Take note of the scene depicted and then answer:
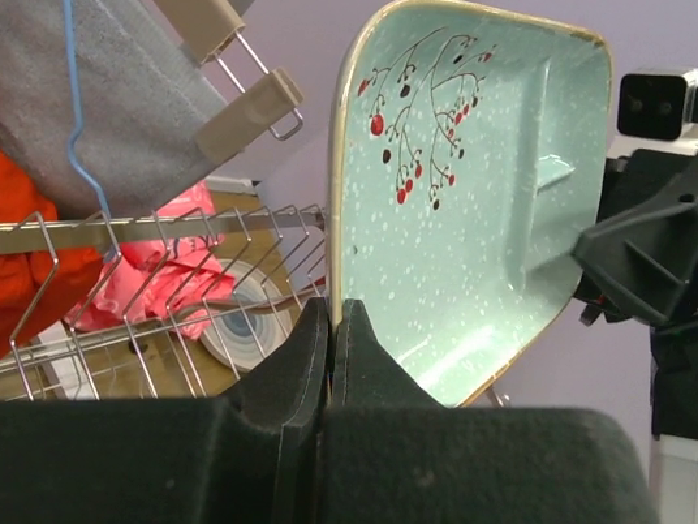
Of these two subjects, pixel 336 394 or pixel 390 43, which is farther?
pixel 390 43

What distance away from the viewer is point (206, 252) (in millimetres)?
736

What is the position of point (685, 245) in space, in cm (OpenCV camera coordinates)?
(17.3, -0.8, 25.5)

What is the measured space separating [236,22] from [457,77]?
0.112m

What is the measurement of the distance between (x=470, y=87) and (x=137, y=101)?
0.169 meters

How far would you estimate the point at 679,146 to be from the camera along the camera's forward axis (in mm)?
305

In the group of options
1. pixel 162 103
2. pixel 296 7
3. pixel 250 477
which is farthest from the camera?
pixel 296 7

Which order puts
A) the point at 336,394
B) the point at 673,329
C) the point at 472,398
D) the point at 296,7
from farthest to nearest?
the point at 296,7
the point at 673,329
the point at 472,398
the point at 336,394

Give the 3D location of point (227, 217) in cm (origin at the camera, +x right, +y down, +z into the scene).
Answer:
(-8.0, -3.0, 33.9)

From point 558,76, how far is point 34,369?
1.899 ft

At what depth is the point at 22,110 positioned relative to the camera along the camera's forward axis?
288 millimetres

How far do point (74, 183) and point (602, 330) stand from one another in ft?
2.263

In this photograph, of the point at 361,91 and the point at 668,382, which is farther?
the point at 668,382

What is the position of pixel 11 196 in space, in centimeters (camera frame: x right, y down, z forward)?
(-19.0, -3.7, 28.7)

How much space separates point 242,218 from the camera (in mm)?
353

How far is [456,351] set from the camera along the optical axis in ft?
0.681

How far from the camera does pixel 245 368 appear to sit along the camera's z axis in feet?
2.511

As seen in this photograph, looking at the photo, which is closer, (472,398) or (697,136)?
(472,398)

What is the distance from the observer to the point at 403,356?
18.8 centimetres

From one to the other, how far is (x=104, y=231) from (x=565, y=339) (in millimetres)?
669

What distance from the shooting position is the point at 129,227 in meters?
0.280

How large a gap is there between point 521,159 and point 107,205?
0.227 m

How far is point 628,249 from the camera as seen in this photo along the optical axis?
24.2cm
